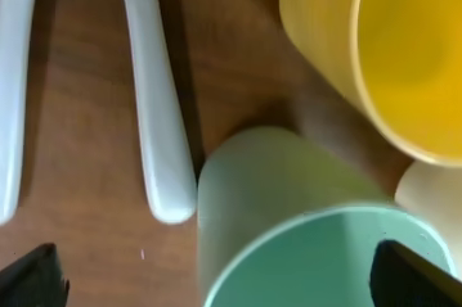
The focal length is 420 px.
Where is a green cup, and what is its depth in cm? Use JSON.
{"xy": [296, 219], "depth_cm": 10.4}
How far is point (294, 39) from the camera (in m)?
0.160
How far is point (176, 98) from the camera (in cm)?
17.6
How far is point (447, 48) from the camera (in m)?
0.142
